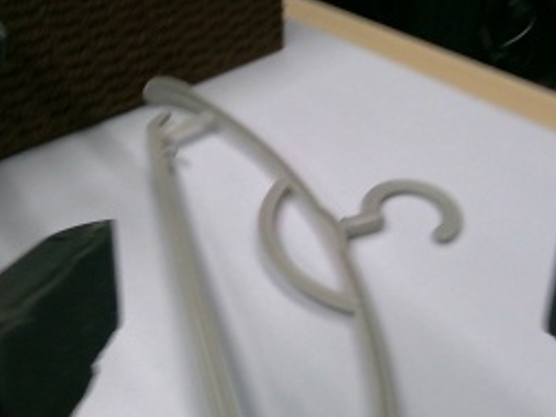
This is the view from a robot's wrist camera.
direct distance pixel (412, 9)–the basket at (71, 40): 127 cm
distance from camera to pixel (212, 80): 46 cm
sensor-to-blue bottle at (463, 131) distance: no blue bottle in this image
